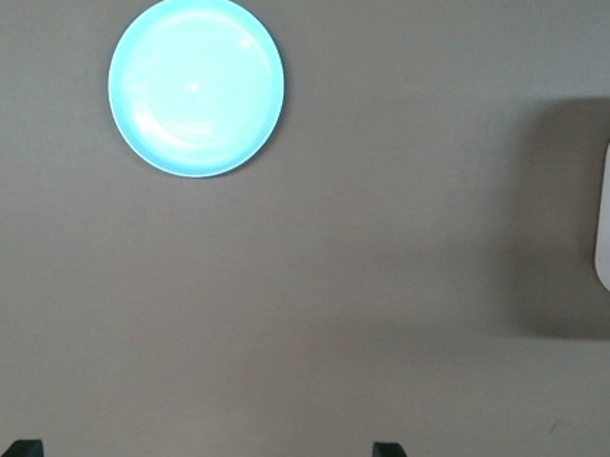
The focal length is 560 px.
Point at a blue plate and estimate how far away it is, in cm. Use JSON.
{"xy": [198, 79], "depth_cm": 58.6}
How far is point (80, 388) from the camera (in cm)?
65.7
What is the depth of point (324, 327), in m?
0.625
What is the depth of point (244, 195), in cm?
60.9
